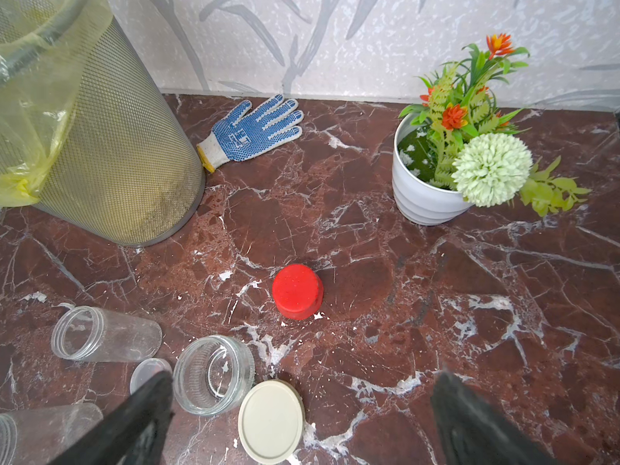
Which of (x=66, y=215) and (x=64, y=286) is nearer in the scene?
(x=66, y=215)

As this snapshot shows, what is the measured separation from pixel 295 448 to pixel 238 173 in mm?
401

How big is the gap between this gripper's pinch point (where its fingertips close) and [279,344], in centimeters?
28.3

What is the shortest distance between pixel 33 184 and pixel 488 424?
1.286 ft

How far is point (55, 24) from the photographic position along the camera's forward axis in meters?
0.211

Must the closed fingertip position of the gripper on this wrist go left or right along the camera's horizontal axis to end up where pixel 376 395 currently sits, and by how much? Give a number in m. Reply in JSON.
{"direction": "right", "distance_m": 0.084}

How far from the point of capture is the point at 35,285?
44.4 centimetres

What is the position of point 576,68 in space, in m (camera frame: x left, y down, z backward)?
(-0.421, -0.242, -0.432)

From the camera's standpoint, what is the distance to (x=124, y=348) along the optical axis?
0.319 m

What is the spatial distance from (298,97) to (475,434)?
1.955 ft

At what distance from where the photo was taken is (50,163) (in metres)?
0.252

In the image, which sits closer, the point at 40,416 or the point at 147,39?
the point at 40,416

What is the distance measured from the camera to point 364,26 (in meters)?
0.445

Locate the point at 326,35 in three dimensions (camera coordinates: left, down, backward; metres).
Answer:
(-0.028, -0.327, -0.467)

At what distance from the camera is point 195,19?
49.0 centimetres

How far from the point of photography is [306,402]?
32.9 centimetres

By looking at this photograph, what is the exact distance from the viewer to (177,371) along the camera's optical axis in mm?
298

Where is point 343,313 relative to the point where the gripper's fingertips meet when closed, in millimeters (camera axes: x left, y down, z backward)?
(-48, 55, -272)

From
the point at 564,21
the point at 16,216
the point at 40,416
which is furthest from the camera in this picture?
the point at 16,216

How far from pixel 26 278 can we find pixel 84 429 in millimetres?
291

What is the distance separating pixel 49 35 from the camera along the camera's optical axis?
20.7 cm

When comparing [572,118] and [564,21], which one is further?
[572,118]

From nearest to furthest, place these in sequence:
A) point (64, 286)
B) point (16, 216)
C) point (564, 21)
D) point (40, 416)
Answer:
1. point (40, 416)
2. point (564, 21)
3. point (64, 286)
4. point (16, 216)

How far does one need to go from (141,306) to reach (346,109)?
488 millimetres

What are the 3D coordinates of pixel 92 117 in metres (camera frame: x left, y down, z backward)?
(0.230, -0.112, -0.267)

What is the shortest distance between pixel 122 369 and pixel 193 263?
0.170 m

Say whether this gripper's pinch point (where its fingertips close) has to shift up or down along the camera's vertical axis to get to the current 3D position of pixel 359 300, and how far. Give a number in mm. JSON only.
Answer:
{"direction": "down", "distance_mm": 38}
